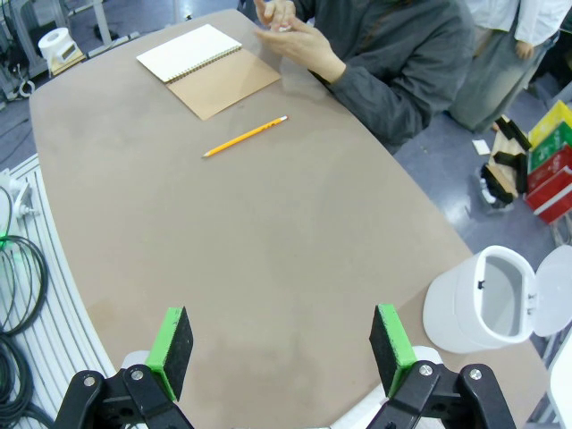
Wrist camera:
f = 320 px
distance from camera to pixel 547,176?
159.4 centimeters
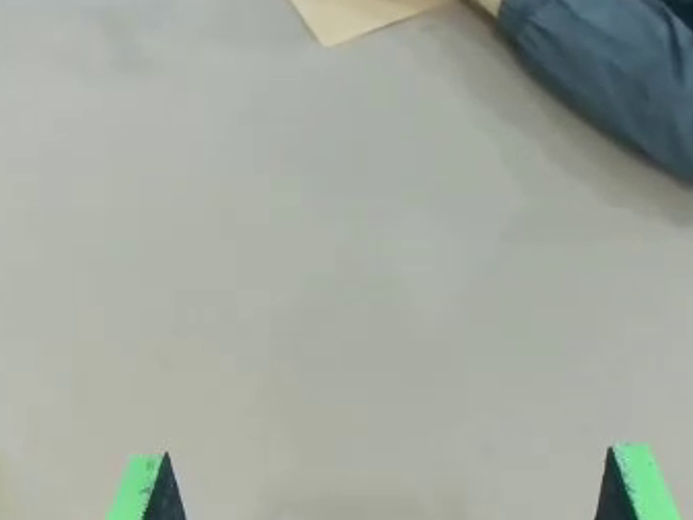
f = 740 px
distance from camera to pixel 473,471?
41.8 centimeters
